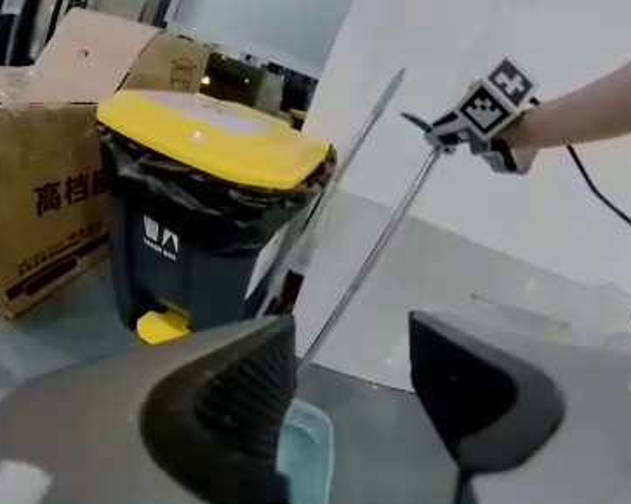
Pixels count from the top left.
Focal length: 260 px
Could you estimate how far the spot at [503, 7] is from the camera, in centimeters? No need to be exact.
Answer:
37
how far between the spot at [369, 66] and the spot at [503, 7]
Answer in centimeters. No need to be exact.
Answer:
40
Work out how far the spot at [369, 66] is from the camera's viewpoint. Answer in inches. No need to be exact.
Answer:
20
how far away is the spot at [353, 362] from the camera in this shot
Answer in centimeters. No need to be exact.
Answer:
70
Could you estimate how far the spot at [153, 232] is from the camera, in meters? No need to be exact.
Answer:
0.43
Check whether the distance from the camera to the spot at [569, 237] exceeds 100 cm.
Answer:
Nope.
